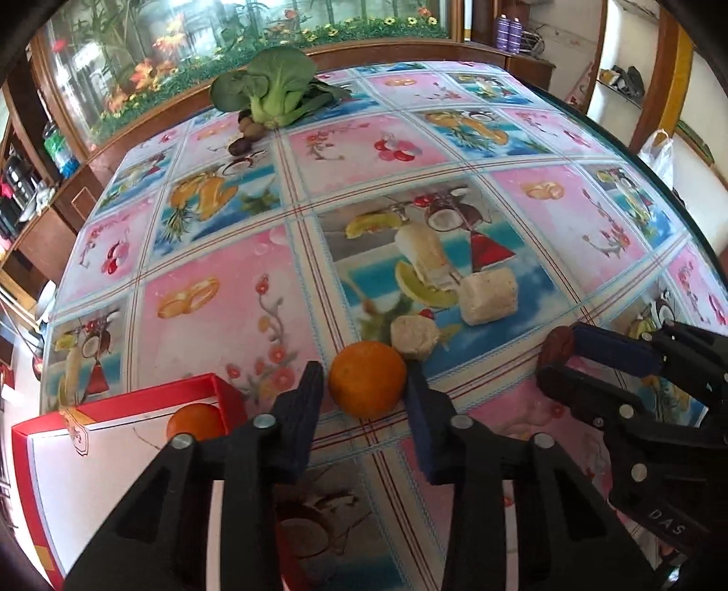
Input: Is the patterned tablecloth located at 219,291 more distant from the camera than 260 mm?
Output: No.
Input: The bok choy located at 273,89 closer than the red box located at 219,391?
Output: No.
Input: Am I right that the surface at 472,450 is closer to the camera than the orange located at 366,378, or not?
Output: Yes.
Input: How far away does the surface at 200,179 sit from the point where this was shot, in millimetres?
Output: 237
Input: Depth reading at the surface at 157,229, in millimetres?
Output: 204
Input: Is the distance from the camera to the surface at 503,265 smaller than the distance from the camera to the surface at 160,172?
Output: Yes.
Input: Camera distance of the surface at 505,419, in millimetres?
Output: 110
